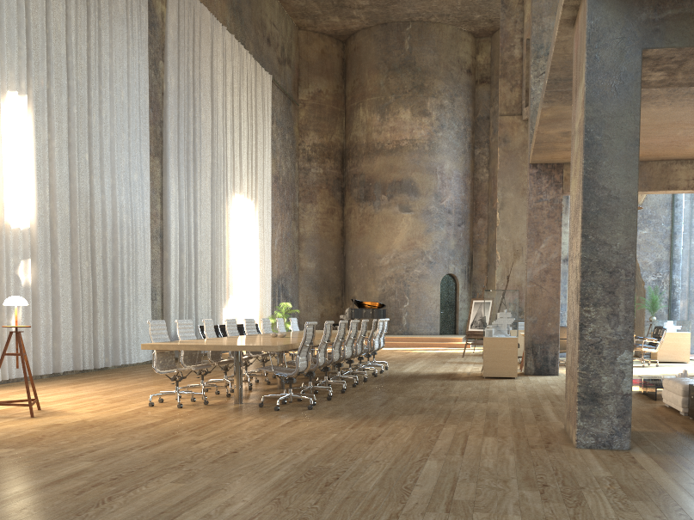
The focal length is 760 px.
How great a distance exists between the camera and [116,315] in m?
14.8

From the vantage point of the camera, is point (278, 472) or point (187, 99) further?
point (187, 99)

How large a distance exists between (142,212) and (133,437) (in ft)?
33.1

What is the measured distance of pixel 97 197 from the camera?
14.4m

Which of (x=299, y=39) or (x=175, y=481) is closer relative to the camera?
(x=175, y=481)

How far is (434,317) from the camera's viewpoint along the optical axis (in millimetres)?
27732

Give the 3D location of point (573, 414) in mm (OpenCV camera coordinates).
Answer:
(1979, 1343, 6424)

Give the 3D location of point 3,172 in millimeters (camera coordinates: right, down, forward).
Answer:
(-5110, -1273, 11792)

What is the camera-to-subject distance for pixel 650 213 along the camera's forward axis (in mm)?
19606

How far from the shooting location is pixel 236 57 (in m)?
22.1

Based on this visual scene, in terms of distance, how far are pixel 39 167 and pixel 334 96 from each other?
18.5 meters

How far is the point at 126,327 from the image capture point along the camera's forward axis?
601 inches

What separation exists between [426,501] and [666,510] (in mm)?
1379

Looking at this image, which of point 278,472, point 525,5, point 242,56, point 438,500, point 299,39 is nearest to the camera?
point 438,500

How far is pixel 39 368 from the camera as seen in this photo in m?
12.3

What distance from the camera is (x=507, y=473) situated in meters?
5.15

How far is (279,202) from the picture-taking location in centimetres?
2655

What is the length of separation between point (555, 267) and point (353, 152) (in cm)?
1661

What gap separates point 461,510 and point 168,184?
1442 cm

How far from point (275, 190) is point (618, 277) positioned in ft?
67.5

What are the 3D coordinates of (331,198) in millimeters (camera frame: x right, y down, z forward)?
(-579, -2329, 29669)

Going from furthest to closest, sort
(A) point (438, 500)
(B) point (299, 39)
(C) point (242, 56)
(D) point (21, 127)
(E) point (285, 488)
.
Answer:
(B) point (299, 39) > (C) point (242, 56) > (D) point (21, 127) > (E) point (285, 488) > (A) point (438, 500)

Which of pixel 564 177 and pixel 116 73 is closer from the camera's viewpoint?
pixel 564 177
